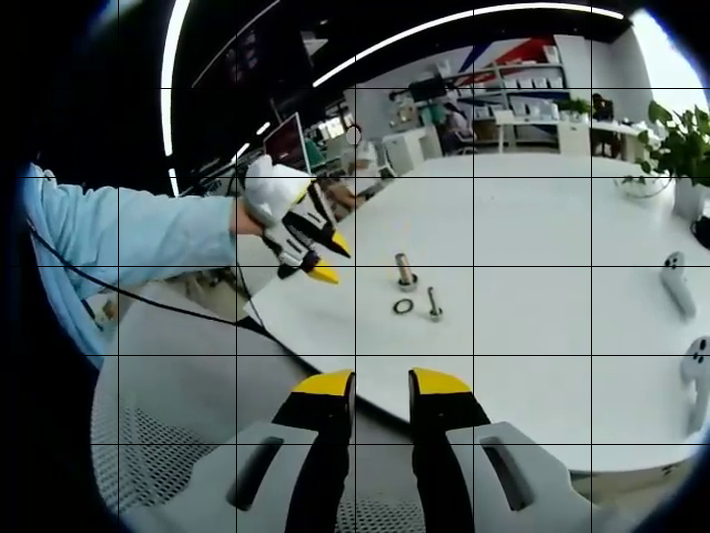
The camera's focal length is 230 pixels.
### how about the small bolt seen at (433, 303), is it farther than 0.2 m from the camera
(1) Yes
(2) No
1

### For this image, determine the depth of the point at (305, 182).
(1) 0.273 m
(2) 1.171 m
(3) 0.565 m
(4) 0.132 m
1

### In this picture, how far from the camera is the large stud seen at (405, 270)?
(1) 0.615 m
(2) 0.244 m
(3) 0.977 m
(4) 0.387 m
4

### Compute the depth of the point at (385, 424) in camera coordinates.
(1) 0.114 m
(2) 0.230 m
2

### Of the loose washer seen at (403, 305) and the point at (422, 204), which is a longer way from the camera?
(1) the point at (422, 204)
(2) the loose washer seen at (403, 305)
1

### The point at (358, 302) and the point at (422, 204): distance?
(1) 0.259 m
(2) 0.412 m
2

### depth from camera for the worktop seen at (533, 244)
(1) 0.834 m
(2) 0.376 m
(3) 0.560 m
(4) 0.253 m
2

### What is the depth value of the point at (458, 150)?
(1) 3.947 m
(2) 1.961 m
1

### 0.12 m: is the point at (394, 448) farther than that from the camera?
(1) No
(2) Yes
2

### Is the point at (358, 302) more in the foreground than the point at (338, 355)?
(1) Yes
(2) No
2

